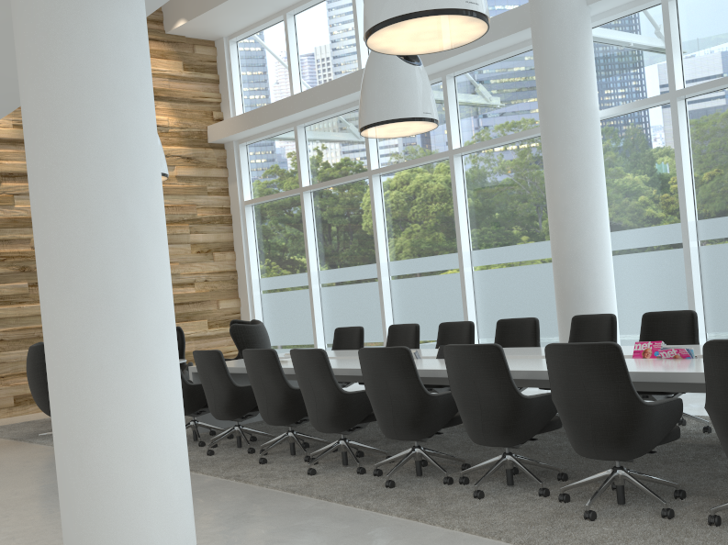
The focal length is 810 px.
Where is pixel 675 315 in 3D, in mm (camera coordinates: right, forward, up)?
(2538, 6728, -351)

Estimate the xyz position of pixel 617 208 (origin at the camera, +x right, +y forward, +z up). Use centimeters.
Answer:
(296, 966, 74)

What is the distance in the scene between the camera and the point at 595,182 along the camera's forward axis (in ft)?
29.8

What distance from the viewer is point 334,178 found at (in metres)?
13.2

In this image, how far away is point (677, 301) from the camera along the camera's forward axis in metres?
9.15

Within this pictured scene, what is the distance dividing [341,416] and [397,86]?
156 inches

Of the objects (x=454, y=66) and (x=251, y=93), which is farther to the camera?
(x=251, y=93)

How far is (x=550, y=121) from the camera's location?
30.2 feet

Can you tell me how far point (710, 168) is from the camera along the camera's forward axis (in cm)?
882

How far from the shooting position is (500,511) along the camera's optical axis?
469 centimetres

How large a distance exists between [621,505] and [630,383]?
2.68 ft

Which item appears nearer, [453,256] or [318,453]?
[318,453]

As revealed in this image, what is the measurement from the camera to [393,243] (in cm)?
1235

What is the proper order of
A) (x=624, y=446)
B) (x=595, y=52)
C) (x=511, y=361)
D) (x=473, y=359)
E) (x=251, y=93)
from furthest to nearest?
1. (x=251, y=93)
2. (x=595, y=52)
3. (x=511, y=361)
4. (x=473, y=359)
5. (x=624, y=446)

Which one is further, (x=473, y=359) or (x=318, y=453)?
(x=318, y=453)

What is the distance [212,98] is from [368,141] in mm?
3742

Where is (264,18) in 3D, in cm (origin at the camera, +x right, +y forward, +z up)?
(-168, 1393, 429)

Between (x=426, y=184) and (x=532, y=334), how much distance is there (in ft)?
14.8

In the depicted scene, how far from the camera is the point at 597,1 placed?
912cm

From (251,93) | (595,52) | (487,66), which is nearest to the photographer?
(595,52)

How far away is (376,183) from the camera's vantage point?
12427 mm

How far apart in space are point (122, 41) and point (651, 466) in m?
4.21

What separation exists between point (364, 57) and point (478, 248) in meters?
3.55
